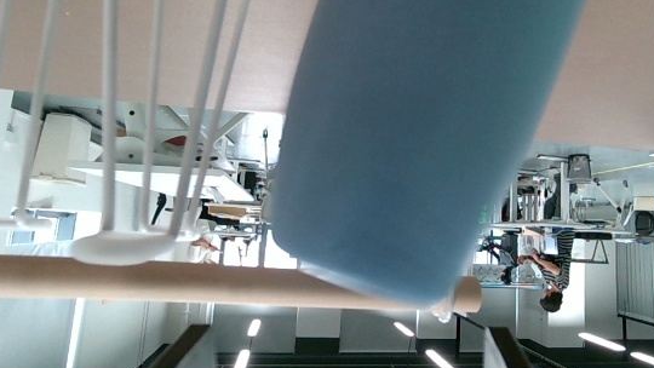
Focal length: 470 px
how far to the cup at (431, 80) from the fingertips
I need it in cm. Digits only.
9.3

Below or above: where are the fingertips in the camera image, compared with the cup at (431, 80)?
below

